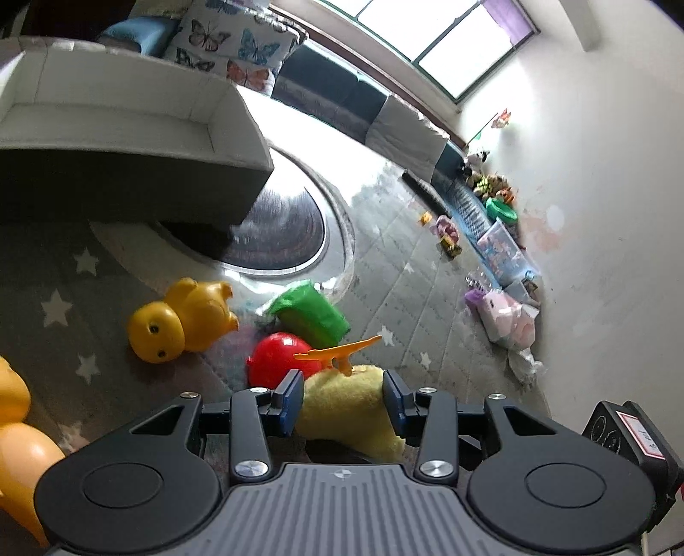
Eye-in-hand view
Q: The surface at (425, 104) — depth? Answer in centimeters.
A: 240.0 cm
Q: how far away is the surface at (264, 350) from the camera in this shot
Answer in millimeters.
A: 202 mm
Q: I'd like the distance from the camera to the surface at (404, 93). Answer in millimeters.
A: 2064 mm
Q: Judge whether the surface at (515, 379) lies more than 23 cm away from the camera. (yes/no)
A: yes
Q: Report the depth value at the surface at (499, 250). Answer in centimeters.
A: 190.7 cm
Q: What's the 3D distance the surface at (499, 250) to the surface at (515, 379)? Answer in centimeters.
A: 166.4 cm
